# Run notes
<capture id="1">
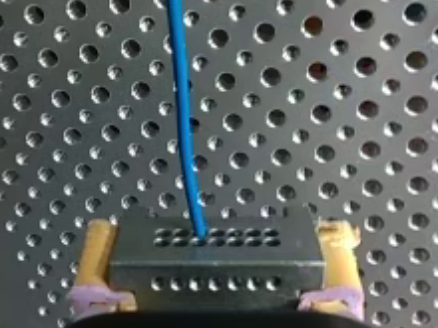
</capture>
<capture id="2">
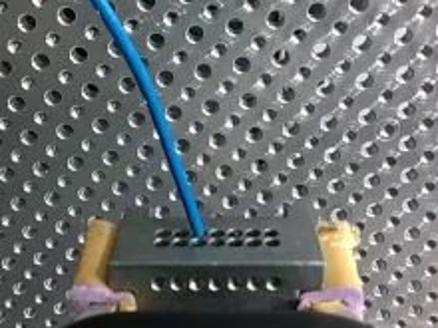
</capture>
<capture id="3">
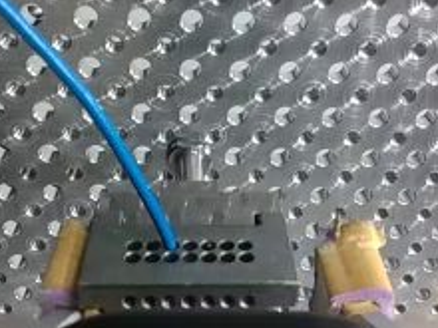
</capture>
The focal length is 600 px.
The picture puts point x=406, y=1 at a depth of 22.8 centimeters.
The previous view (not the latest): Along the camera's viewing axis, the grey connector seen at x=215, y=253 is 11.4 centimeters out.
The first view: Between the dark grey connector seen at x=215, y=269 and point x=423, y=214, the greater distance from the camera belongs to point x=423, y=214.
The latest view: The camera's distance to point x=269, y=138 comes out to 25.6 centimeters.
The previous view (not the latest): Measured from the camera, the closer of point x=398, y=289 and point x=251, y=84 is point x=251, y=84.
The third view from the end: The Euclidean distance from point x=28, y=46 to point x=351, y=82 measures 14.5 centimeters.
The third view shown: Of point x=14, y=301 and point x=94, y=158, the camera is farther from point x=14, y=301.
